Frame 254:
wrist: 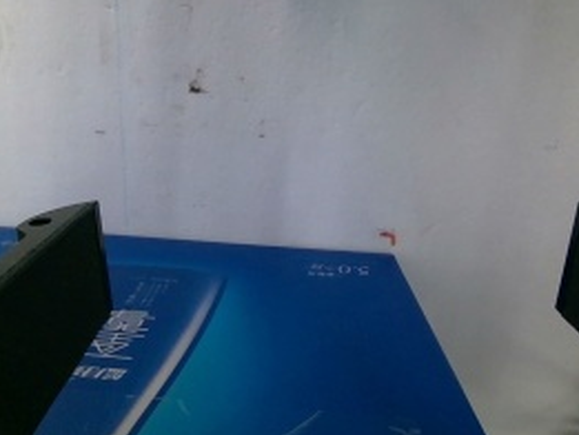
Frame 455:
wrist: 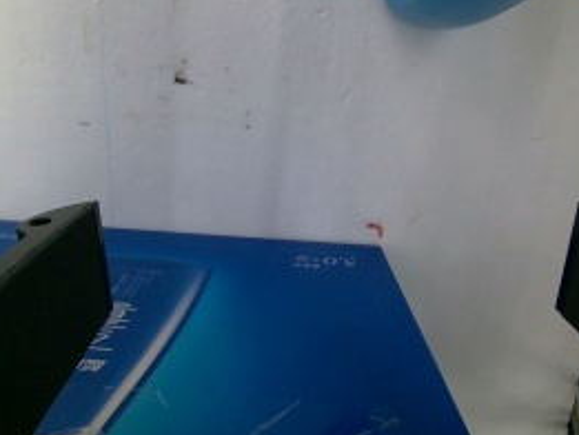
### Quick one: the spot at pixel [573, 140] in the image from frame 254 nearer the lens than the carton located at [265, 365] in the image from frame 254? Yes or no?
no

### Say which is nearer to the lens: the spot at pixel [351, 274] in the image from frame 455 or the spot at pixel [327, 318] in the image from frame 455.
The spot at pixel [351, 274] in the image from frame 455 and the spot at pixel [327, 318] in the image from frame 455 differ in depth, and the closer of them is the spot at pixel [327, 318] in the image from frame 455.

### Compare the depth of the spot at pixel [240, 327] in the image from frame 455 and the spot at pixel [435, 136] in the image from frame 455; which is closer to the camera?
In the comparison between the spot at pixel [240, 327] in the image from frame 455 and the spot at pixel [435, 136] in the image from frame 455, the closer to the camera is the spot at pixel [240, 327] in the image from frame 455.

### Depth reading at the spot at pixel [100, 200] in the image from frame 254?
Along the camera's viewing axis, the spot at pixel [100, 200] in the image from frame 254 is 268 mm out.

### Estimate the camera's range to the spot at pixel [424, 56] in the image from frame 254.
Along the camera's viewing axis, the spot at pixel [424, 56] in the image from frame 254 is 247 mm out.

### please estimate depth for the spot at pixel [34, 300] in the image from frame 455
Along the camera's viewing axis, the spot at pixel [34, 300] in the image from frame 455 is 74 mm out.

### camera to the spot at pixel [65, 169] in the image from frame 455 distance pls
The estimated depth of the spot at pixel [65, 169] in the image from frame 455 from the camera is 261 mm.

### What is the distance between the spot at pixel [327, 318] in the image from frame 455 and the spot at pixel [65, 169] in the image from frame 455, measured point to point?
The straight-line distance between the spot at pixel [327, 318] in the image from frame 455 and the spot at pixel [65, 169] in the image from frame 455 is 168 mm.

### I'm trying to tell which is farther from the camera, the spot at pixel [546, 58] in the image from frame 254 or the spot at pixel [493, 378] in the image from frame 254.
Between the spot at pixel [546, 58] in the image from frame 254 and the spot at pixel [493, 378] in the image from frame 254, the object deeper in the scene is the spot at pixel [493, 378] in the image from frame 254.

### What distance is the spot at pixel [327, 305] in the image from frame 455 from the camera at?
Measured from the camera, the spot at pixel [327, 305] in the image from frame 455 is 204 mm away.

